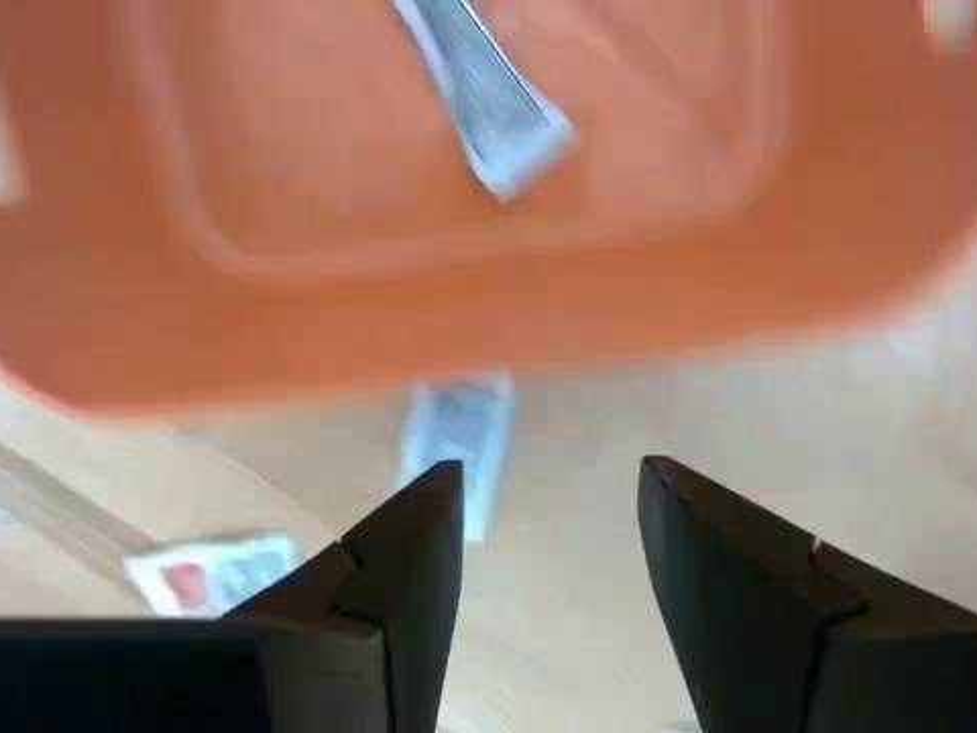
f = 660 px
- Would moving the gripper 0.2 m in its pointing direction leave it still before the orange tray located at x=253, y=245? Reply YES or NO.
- NO
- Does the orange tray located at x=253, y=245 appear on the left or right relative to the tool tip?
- Left
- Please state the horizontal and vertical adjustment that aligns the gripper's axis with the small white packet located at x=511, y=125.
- Left 0.003 m and up 0.055 m
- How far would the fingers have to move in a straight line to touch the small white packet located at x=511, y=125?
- 0.114 m
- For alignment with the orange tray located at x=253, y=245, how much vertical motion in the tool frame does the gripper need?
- Up 0.021 m
